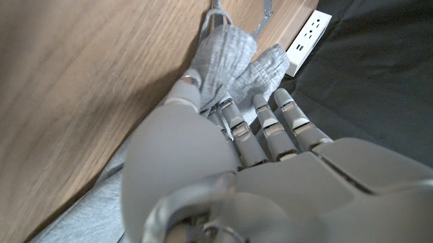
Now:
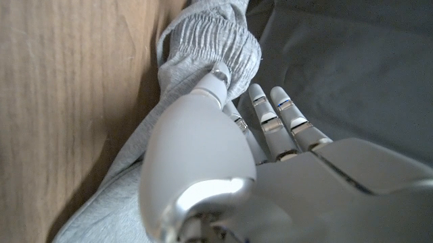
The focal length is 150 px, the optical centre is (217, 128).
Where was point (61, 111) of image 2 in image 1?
[107, 128]
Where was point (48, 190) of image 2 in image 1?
[61, 187]
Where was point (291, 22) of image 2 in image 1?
[306, 107]
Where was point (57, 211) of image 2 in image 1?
[55, 208]
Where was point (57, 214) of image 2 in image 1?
[53, 211]
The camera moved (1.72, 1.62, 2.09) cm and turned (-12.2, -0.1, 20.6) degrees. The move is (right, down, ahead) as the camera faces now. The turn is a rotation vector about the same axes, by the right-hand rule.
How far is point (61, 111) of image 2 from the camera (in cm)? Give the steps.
Match in image 1: (107, 128)
Lens distortion: small
With the camera's turn undone = (107, 128) rotated by (12.2, 0.1, -20.6) degrees = (109, 135)
Shift in x = 109 - 61 = 48 px
Pixels from centre = 109 - 217 = -108 px
Depth = (focal length × move right - pixels from centre × move ahead) / shift = (150 × 1.72 - (-108) × 2.09) / 48 = (258 - (-225.72)) / 48 = 483.72 / 48 = 10.1 cm
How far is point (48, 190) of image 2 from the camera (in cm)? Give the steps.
Match in image 1: (61, 187)
Lens distortion: small, but non-square pixels can throw off triangulation
Depth ≈ 10.7 cm
